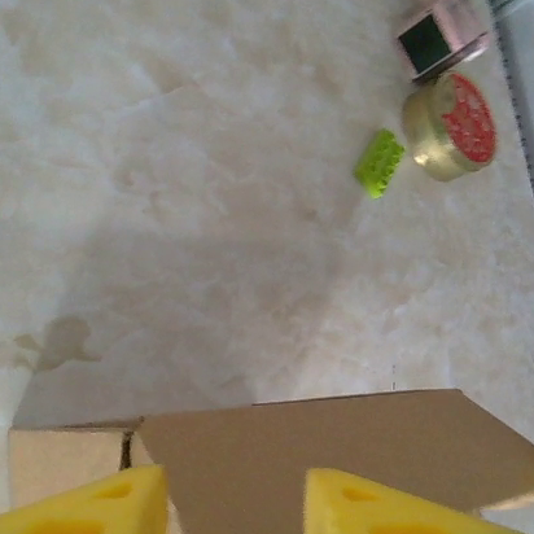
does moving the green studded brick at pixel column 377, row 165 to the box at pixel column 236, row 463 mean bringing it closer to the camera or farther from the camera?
closer
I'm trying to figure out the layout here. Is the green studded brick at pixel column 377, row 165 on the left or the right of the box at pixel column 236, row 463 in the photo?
right
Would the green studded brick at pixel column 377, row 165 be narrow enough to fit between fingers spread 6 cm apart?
yes
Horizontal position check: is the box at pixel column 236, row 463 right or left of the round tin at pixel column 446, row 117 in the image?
left
